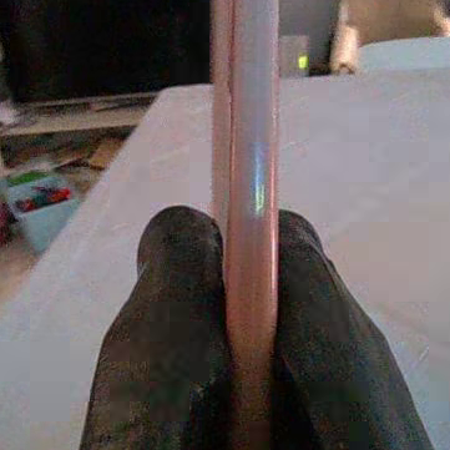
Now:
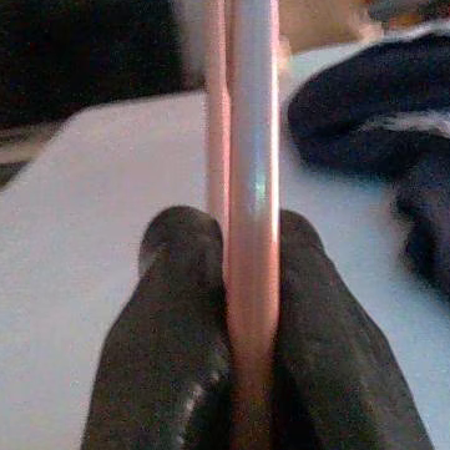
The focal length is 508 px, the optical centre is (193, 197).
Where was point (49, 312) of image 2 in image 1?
hidden
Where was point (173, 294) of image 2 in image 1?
on the gripper
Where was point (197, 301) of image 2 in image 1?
on the gripper
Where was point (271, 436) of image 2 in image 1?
on the gripper
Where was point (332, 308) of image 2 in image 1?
on the gripper
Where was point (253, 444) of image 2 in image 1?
on the gripper
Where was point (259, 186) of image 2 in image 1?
moved
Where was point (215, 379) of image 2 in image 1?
on the gripper
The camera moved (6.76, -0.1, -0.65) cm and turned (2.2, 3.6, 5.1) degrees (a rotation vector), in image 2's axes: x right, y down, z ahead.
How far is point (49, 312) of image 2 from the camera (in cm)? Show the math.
Same point in image 1: hidden, so can't triangulate
Depth ≈ 31.4 cm
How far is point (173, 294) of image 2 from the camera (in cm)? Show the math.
Same point in image 1: it moves with the camera, so can't triangulate
Depth ≈ 6.5 cm
